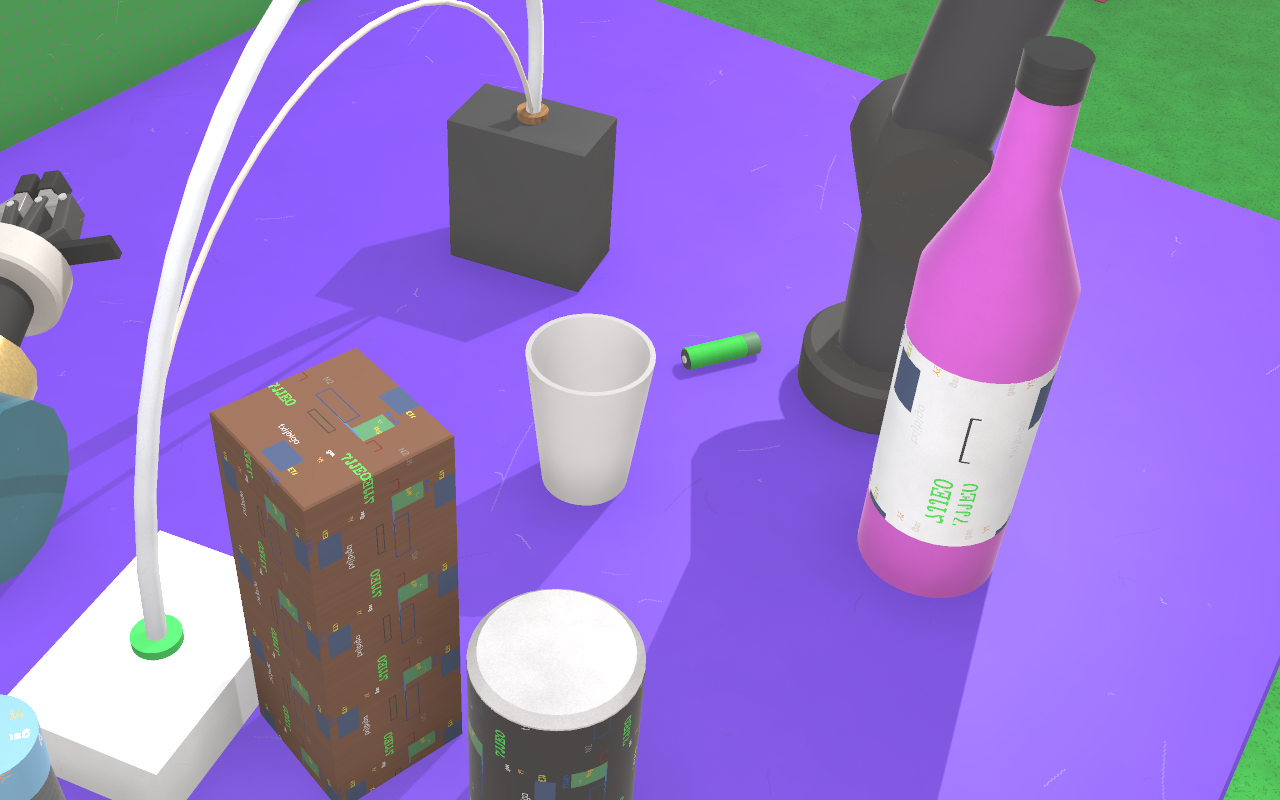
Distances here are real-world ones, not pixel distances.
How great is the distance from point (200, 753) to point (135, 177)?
522 mm

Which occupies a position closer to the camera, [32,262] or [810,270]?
[32,262]

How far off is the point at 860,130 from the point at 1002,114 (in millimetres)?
84

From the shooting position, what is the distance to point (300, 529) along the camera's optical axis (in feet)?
1.817

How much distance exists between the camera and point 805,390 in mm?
903

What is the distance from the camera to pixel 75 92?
1097 millimetres

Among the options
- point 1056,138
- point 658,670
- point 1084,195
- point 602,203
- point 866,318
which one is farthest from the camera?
point 1084,195

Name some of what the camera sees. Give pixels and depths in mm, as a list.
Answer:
- bottle (980, 347): 681 mm
- box (346, 568): 578 mm

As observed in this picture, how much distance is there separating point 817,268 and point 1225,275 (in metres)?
0.291

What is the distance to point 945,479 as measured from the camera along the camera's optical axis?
0.735 m

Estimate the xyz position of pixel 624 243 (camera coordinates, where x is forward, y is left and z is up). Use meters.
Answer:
(1.023, 0.011, 0.108)

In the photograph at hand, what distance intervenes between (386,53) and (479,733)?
29.38 inches

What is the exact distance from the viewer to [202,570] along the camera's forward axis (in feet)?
2.360

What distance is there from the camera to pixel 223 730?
681 mm

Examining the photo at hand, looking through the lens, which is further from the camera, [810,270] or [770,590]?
[810,270]

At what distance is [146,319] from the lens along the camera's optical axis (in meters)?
0.928

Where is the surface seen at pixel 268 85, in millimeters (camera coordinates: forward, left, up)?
(1157, 291, 246)

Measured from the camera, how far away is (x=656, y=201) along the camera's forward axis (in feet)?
3.498
